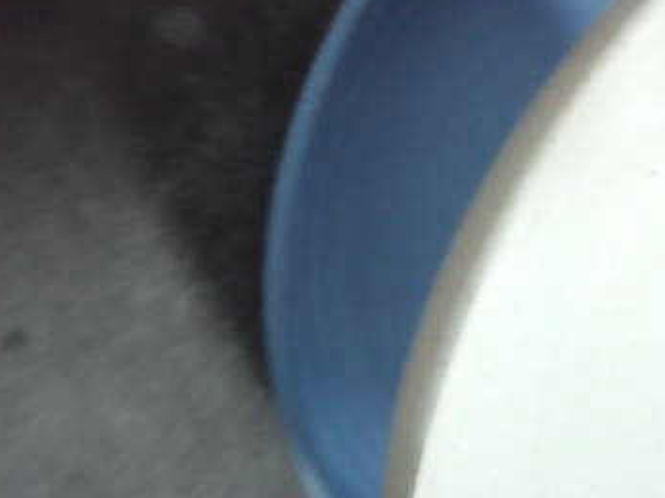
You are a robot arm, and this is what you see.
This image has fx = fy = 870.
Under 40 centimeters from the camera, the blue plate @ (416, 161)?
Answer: yes
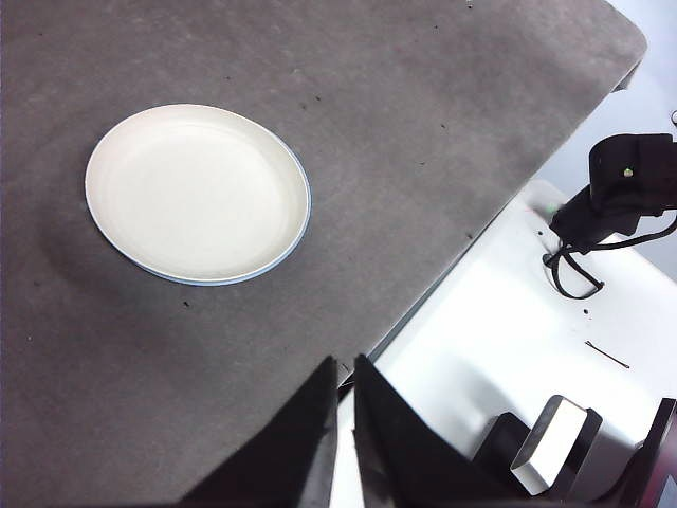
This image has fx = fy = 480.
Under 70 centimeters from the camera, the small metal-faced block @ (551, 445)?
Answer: yes
